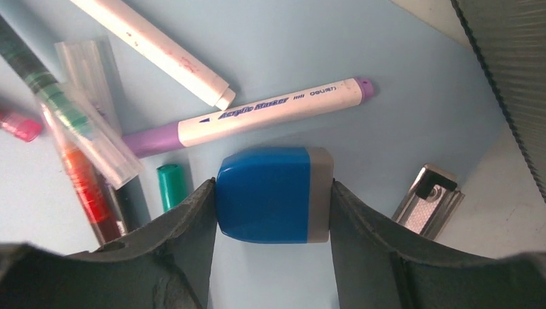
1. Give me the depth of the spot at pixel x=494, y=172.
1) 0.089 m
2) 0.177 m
2
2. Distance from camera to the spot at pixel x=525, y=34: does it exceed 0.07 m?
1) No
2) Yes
2
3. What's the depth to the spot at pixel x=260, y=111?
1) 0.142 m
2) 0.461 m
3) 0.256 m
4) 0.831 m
1
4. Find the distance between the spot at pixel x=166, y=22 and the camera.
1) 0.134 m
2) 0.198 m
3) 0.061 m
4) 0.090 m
1
